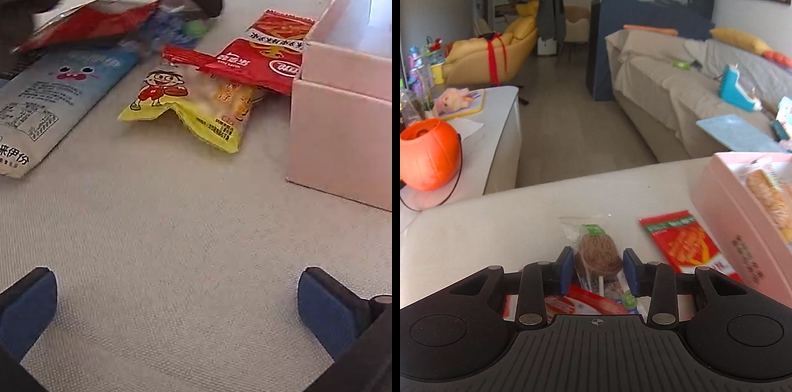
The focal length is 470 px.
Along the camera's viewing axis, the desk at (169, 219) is 0.19 metres out.
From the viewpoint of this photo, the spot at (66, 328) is 0.16 metres away.
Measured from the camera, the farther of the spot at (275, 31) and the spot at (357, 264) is the spot at (275, 31).
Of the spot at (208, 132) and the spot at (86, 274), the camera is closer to the spot at (86, 274).
